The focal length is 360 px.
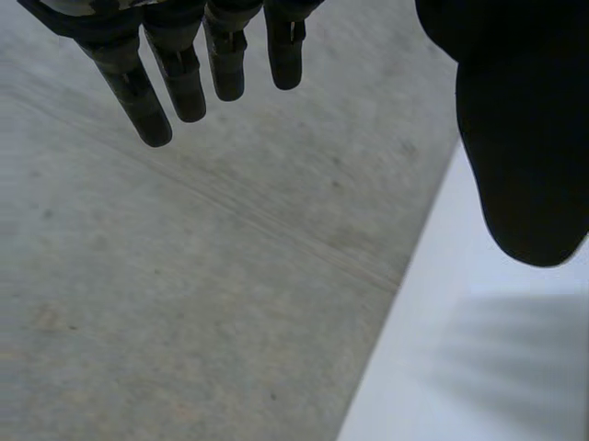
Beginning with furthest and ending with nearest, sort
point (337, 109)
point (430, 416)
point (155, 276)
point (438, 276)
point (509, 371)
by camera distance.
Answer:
1. point (337, 109)
2. point (155, 276)
3. point (438, 276)
4. point (430, 416)
5. point (509, 371)

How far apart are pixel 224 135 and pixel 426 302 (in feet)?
1.21

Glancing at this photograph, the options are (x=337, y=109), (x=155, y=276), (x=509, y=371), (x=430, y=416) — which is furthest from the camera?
(x=337, y=109)

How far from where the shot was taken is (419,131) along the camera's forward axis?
592 millimetres

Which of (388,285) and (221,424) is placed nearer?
(221,424)

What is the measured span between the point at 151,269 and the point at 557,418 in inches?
17.88

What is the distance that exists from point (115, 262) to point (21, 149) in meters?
0.21

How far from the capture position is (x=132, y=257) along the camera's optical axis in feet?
1.62

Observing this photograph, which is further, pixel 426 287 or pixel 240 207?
pixel 240 207

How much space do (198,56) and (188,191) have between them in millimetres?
225

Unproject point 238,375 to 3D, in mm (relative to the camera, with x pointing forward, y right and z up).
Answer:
(479, -75, -202)

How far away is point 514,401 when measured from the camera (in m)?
0.23

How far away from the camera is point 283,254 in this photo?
52.1 centimetres

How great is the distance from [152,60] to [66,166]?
20.7 cm

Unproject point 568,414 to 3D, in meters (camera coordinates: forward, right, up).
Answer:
(0.189, 0.144, -0.101)

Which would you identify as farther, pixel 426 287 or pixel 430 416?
pixel 426 287

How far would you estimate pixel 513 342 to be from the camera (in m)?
0.25

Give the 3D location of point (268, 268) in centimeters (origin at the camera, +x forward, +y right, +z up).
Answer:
(51.4, -3.9, -6.4)

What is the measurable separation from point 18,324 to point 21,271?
0.07 meters

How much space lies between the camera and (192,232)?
0.51m

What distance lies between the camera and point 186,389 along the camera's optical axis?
46.7 centimetres

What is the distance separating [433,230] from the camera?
0.51 m

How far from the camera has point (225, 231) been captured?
51.8 cm
